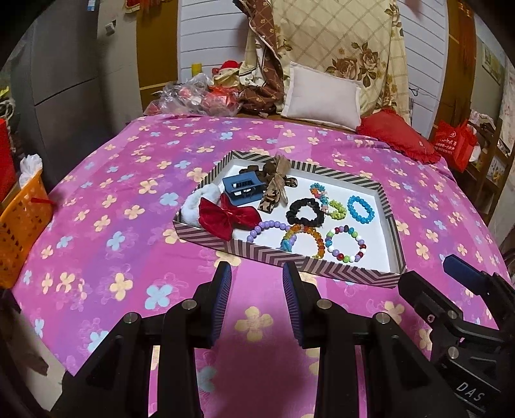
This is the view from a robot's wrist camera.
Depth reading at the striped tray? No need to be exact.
The striped tray has a depth from the camera of 0.24 m.
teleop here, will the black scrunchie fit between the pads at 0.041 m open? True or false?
false
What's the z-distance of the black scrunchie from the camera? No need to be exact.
The distance from the camera to the black scrunchie comes out to 0.32 m.
